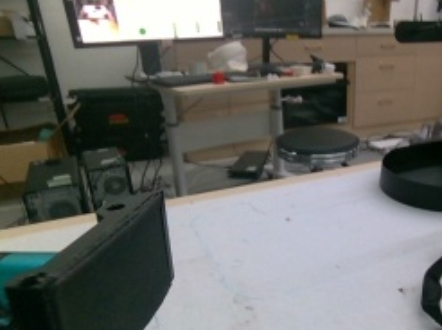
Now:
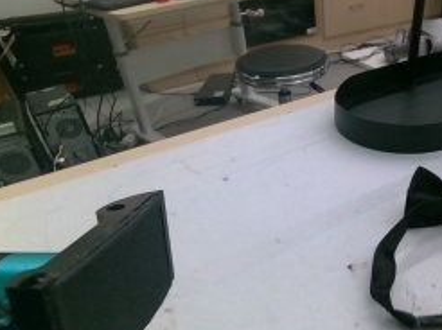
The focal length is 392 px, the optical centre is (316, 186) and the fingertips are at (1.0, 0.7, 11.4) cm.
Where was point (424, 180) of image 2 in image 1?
out of view
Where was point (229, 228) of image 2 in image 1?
[294, 255]
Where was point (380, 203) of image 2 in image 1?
[423, 246]
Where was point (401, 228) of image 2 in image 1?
out of view
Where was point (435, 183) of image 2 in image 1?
out of view
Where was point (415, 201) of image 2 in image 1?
out of view
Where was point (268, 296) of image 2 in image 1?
[332, 305]
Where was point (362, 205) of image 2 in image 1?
[407, 247]
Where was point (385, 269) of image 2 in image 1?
[434, 288]
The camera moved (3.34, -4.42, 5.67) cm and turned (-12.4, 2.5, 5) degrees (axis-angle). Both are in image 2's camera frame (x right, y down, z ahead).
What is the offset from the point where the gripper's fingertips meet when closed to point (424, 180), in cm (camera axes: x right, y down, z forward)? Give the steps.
In image 1: out of view, so can't triangulate
Depth ≈ 27.9 cm
Right of the camera = (x - centre x) × depth / focal length = (424 - 316) × 27.9 / 392 = 7.7 cm
Down from the camera = (y - centre y) × depth / focal length = (180 - 186) × 27.9 / 392 = -0.4 cm
Offset = (right, down, depth) - fingertips = (7.7, -0.4, 27.9) - (1.0, 0.7, 11.4) = (6.7, -1.1, 16.5) cm
Is that point where the fingertips would close? no
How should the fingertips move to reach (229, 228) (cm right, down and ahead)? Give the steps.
In image 1: (294, 255)
Lens distortion: small
With the camera's turn undone = (294, 255) rotated by (12.4, -2.5, -5) degrees = (280, 172)
Disparity in y = 172 - 228 = -56 px
Pixels from centre = 172 - 186 = -14 px
Depth = (focal length × move down - pixels from centre × move ahead) / disparity = (392 × (-4.42) - (-14) × 5.67) / (-56) = (-1732.64 - (-79.38)) / (-56) = -1653.26 / (-56) = 29.5 cm
Right of the camera = (x - centre x) × depth / focal length = (229 - 316) × 29.5 / 392 = -6.5 cm
Down from the camera = (y - centre y) × depth / focal length = (228 - 186) × 29.5 / 392 = 3.2 cm
Offset = (right, down, depth) - fingertips = (-6.5, 3.2, 29.5) - (1.0, 0.7, 11.4) = (-7.5, 2.5, 18.1) cm
Is that point where the fingertips would close? no
